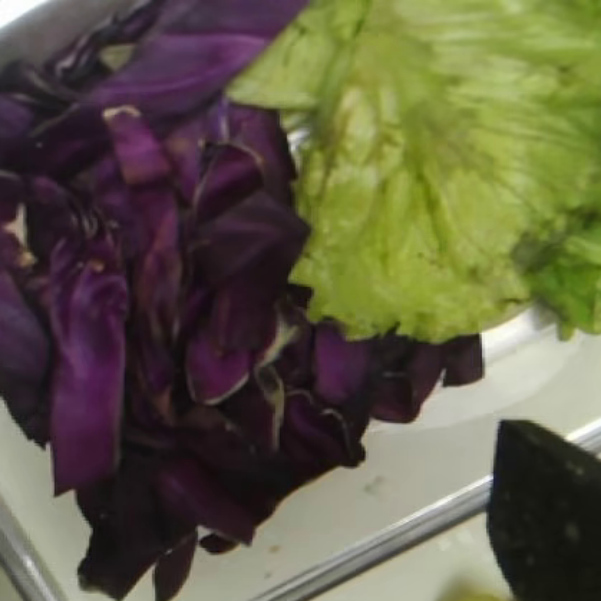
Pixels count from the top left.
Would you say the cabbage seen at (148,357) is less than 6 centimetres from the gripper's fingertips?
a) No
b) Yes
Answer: b
